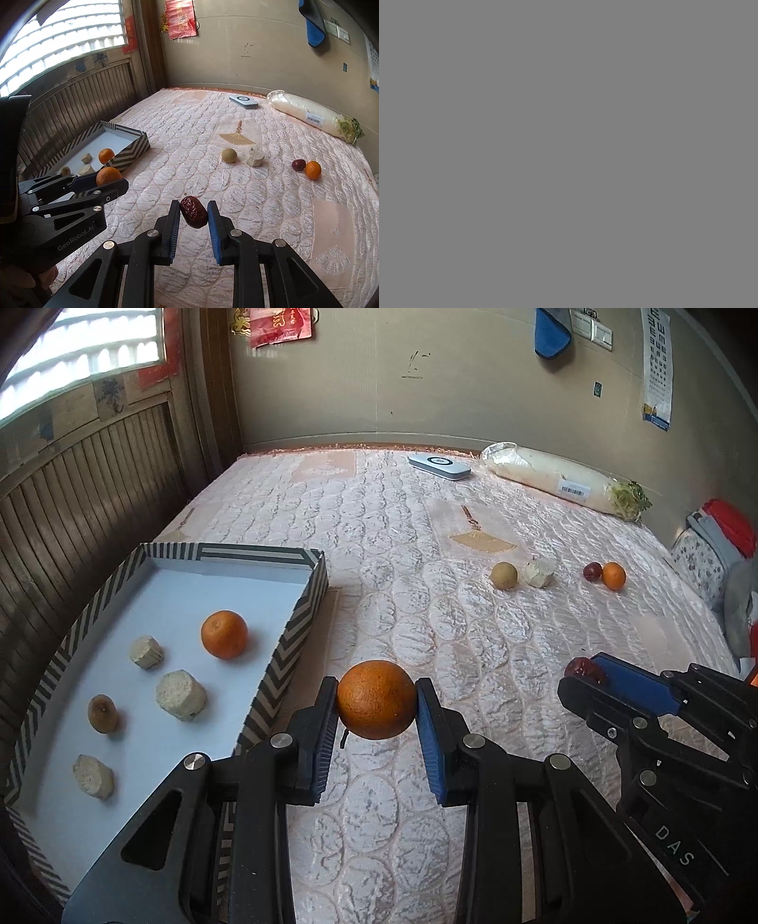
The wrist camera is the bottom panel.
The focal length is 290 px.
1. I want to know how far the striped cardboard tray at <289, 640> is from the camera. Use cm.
Close to 16.9 cm.
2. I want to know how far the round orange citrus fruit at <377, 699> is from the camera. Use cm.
Close to 10.0 cm.
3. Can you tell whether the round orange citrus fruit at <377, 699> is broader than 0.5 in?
yes
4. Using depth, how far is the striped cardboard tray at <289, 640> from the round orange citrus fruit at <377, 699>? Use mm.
approx 88 mm
